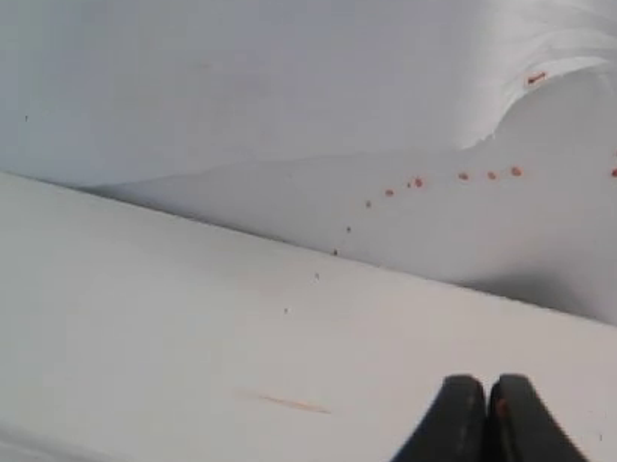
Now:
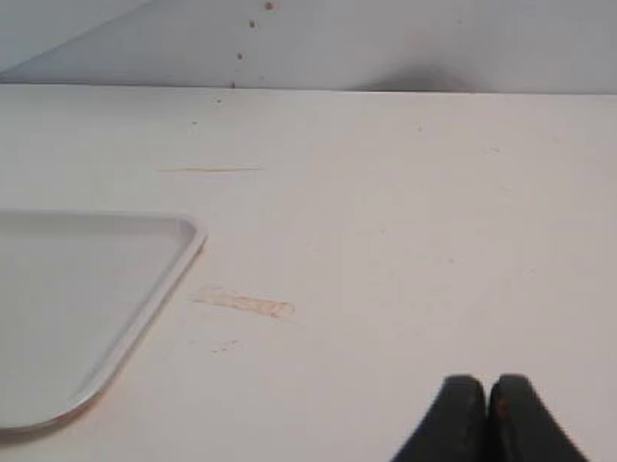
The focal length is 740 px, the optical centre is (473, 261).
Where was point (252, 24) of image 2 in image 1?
[368, 205]
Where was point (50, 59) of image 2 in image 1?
[158, 188]
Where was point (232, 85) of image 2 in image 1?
[334, 251]
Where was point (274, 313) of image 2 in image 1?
out of view
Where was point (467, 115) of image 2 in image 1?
[574, 359]
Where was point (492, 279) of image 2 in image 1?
out of view
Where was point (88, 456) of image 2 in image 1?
out of view
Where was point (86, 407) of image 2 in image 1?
out of view
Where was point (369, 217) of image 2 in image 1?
out of view
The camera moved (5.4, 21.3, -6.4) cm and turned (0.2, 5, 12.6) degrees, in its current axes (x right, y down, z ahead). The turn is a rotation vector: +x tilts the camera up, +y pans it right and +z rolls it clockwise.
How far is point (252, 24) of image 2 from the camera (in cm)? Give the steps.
Match in image 1: (368, 205)
Lens distortion: small
Without the rotation = (368, 205) rotated by (-0.2, -5, -12.6) degrees = (292, 238)
Parallax in y = 238 − 24 = 214 px
Pixels from centre = 238 − 261 = -23 px
Depth = (focal length × move down − pixels from centre × move ahead) ÷ parallax = (740 × 21.3 − (-23) × (-6.4)) ÷ 214 = (15762 − 147.2) ÷ 214 = 15614.8 ÷ 214 = 73.0 cm
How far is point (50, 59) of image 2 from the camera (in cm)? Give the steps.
Match in image 1: (158, 188)
Lens distortion: small
Without the rotation = (158, 188) rotated by (-0.2, -5, -12.6) degrees = (71, 268)
Parallax in y = 268 − 59 = 209 px
Pixels from centre = 268 − 261 = 7 px
Depth = (focal length × move down − pixels from centre × move ahead) ÷ parallax = (740 × 21.3 − 7 × (-6.4)) ÷ 209 = (15762 − (-44.8)) ÷ 209 = 15806.8 ÷ 209 = 75.6 cm
